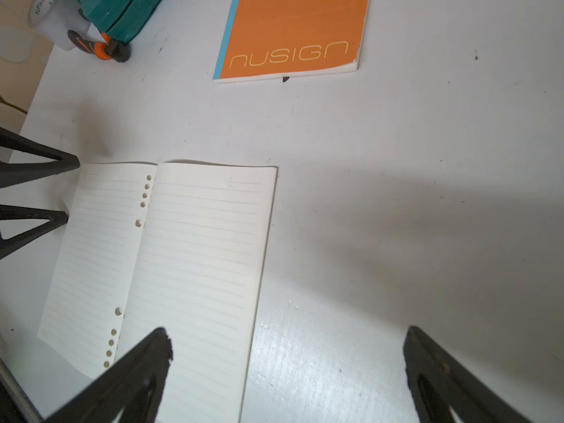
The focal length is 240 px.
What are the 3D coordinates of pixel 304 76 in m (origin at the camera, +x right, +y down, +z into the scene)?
(0.020, -0.114, 0.214)

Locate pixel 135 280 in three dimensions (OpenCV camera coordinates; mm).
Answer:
(-151, 66, 241)

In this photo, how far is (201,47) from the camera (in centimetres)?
27.2

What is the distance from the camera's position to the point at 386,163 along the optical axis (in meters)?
0.17

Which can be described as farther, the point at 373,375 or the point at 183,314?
the point at 183,314

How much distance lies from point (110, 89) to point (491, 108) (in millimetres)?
426

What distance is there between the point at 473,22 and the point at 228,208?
0.749 feet

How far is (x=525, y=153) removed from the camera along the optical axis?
0.479 feet

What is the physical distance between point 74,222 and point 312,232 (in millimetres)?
311

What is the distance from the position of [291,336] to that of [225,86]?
229 mm

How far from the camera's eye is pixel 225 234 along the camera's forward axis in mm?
212

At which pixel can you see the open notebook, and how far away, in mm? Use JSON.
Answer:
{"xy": [177, 256], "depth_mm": 227}

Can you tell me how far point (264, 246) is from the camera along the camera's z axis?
0.20m

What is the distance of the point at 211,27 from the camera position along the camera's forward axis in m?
0.27

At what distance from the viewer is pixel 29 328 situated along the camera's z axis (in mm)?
300

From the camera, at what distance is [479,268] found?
0.14 metres

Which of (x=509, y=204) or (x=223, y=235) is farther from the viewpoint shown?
(x=223, y=235)

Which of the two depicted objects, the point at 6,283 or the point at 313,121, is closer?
the point at 313,121
